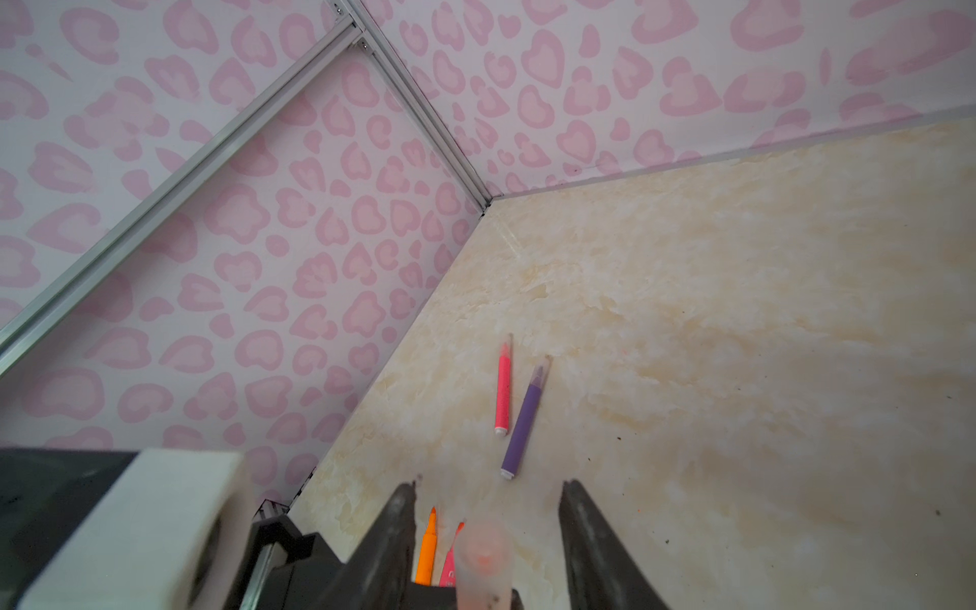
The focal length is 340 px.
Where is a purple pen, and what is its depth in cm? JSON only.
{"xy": [530, 405], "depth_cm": 38.5}
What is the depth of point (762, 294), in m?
0.32
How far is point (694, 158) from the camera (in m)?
0.50
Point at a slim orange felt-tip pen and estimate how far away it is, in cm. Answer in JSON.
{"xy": [428, 547], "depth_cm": 36.0}
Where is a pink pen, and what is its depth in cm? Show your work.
Position in the image: (506, 346)
Endpoints: (501, 436), (507, 335)
Size in pixels = √((507 − 501)² + (436 − 335)²) = 101 px
Actual size ≈ 13.6 cm
Depth = focal length × actual size / size in pixels = 340 × 13.6 / 101 = 45.8 cm
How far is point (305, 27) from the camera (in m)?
0.58
